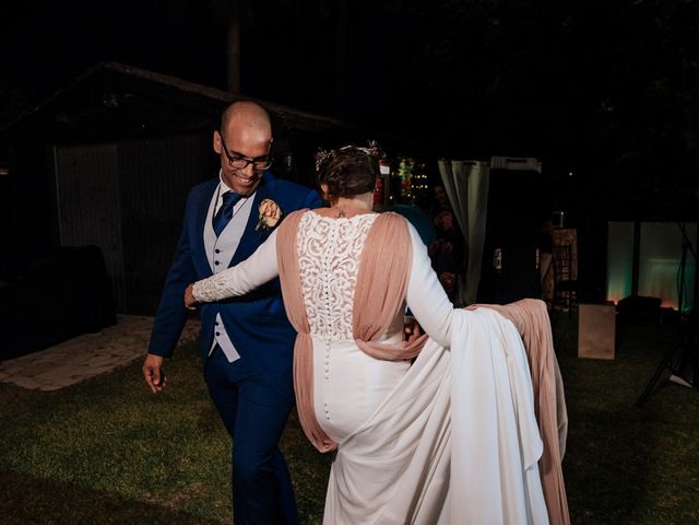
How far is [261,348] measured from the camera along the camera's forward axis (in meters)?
2.55

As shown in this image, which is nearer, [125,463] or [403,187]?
[125,463]

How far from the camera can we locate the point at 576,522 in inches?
133

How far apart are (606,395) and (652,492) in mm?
2166

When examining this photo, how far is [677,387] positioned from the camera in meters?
5.96

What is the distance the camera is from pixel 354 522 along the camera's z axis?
7.45 ft

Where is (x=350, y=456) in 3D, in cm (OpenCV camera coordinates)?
(0, 76, 229)

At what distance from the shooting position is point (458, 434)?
204cm

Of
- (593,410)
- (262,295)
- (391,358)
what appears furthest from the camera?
(593,410)

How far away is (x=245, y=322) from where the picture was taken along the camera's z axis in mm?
2580

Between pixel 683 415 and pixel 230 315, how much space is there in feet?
14.7

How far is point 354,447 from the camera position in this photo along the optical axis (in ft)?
7.44

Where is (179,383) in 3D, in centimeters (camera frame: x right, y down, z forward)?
(-179, 128, 618)

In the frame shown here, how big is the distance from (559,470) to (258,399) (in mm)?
1235

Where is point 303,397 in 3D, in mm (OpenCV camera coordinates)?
(-188, 546, 2369)

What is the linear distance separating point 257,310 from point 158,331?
1.96 ft

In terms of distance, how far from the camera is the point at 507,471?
202 cm

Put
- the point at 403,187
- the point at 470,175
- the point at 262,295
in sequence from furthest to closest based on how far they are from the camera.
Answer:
the point at 403,187, the point at 470,175, the point at 262,295

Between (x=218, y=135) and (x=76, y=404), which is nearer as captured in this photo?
(x=218, y=135)

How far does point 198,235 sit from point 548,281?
8.31 meters

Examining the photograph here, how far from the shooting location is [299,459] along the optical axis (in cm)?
426

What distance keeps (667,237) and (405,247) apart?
9820 millimetres

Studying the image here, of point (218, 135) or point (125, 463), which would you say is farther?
point (125, 463)
